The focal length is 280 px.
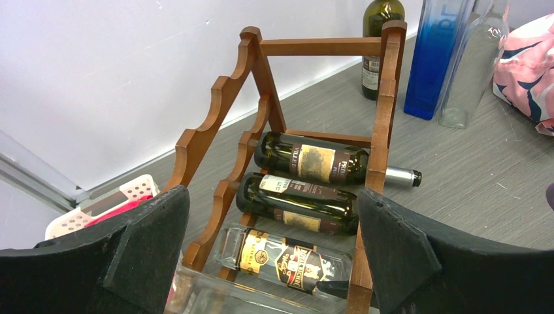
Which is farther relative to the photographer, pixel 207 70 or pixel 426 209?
pixel 207 70

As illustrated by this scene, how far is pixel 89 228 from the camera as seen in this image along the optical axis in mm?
91

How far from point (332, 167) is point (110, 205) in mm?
427

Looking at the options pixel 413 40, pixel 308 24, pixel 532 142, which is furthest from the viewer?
pixel 413 40

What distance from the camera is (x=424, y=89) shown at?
20.94 inches

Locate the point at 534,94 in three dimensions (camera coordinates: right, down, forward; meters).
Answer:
(0.446, -0.112, 0.484)

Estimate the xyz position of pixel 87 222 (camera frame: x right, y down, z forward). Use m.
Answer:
(-0.358, 0.120, 0.530)

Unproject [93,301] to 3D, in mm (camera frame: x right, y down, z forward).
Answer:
(-47, 37, 72)

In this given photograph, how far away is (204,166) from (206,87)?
0.178 metres

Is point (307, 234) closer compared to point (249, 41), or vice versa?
point (249, 41)

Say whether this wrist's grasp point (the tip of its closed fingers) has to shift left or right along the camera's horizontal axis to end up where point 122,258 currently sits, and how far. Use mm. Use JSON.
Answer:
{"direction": "left", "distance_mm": 44}

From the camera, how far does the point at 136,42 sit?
525 millimetres

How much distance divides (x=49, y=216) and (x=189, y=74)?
1.436 ft

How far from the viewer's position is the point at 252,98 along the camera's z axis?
70.9 centimetres

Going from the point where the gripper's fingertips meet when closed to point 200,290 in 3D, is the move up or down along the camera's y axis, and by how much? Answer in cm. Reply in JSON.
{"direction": "down", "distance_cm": 12.0}

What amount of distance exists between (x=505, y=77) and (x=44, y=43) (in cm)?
84.5

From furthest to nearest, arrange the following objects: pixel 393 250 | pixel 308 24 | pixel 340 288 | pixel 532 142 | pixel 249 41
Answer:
pixel 308 24
pixel 532 142
pixel 249 41
pixel 340 288
pixel 393 250

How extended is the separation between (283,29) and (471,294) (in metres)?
0.648

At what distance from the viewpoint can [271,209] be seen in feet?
1.479

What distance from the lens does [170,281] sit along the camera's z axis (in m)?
0.124

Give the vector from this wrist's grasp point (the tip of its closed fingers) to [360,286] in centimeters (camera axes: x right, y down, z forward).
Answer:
(5.9, 6.7, 3.8)

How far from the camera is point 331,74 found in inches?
28.90

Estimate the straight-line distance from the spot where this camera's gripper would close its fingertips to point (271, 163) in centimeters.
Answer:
37.1

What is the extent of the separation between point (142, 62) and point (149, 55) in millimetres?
20

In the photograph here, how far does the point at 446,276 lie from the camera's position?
0.232 feet

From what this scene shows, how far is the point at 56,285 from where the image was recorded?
60mm

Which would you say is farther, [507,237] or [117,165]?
[117,165]
